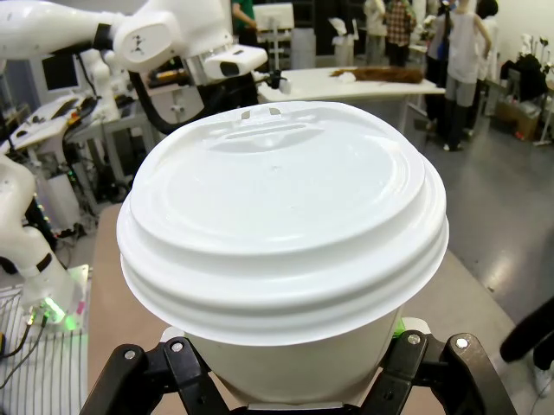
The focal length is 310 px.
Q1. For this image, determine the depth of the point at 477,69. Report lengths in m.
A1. around 2.280 meters

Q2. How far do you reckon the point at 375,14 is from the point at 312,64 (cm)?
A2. around 139.0 centimeters

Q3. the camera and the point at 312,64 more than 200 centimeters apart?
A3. yep

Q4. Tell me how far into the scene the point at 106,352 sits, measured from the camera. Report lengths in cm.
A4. around 49.2 centimeters

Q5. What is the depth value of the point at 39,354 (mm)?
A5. around 603 millimeters

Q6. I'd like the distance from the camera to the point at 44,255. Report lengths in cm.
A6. around 62.4 centimeters

